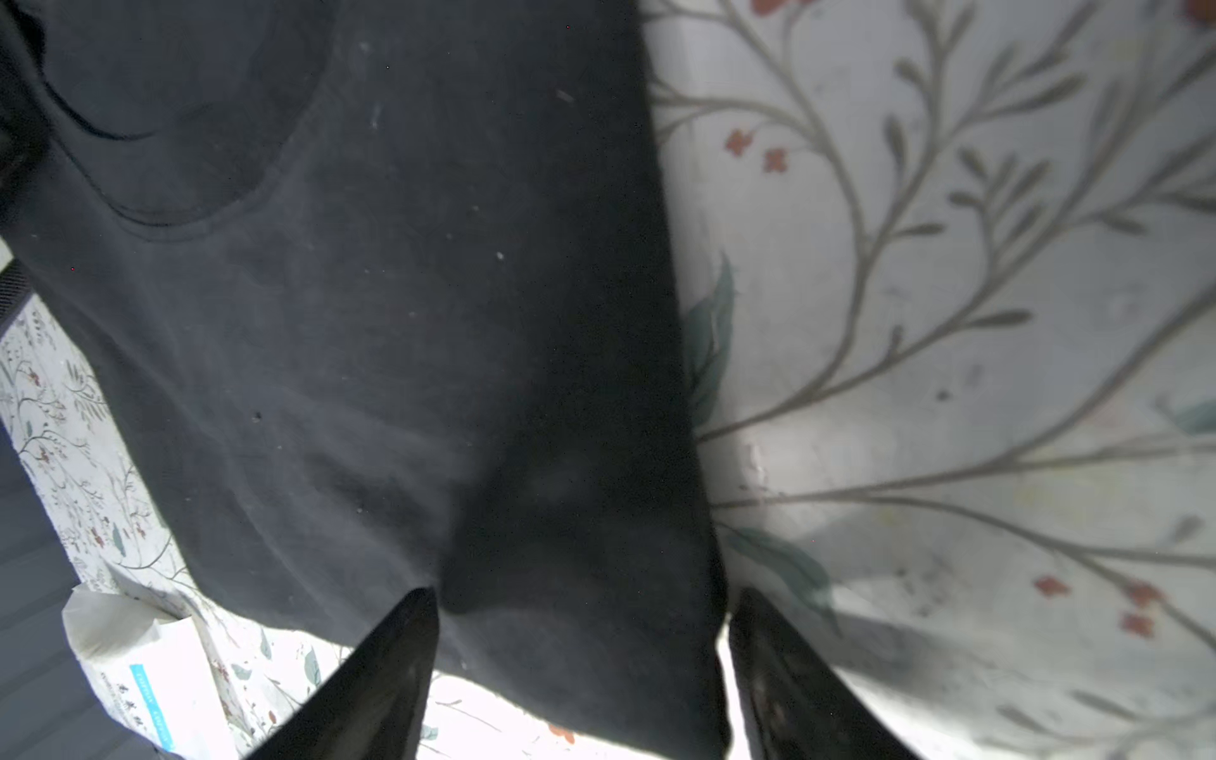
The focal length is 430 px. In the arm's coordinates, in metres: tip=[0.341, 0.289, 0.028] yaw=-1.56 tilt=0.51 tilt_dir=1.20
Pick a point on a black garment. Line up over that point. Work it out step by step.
Black garment: pixel (352, 278)
Spot straight below the gripper: (612, 564)
Gap right in the picture ≈ -0.046 m
Gap up in the picture ≈ 0.068 m
Picture right, in the arm's axes = (cos(yaw), sin(yaw)) = (cos(-1.56), sin(-1.56)) = (0.011, -1.000)
Picture up, in the arm's axes = (-sin(yaw), cos(yaw)) = (1.000, 0.011)
Move = gap right × picture right + gap up × picture up = -0.046 × (0.011, -1.000) + 0.068 × (1.000, 0.011) = (0.067, 0.047) m
Target = tip + move = (0.341, 0.289) + (0.067, 0.047) = (0.408, 0.336) m
Distance to move = √(0.067² + 0.047²) = 0.082 m
Lined up before the move (within 0.02 m)? 0.082 ≥ 0.02, so no
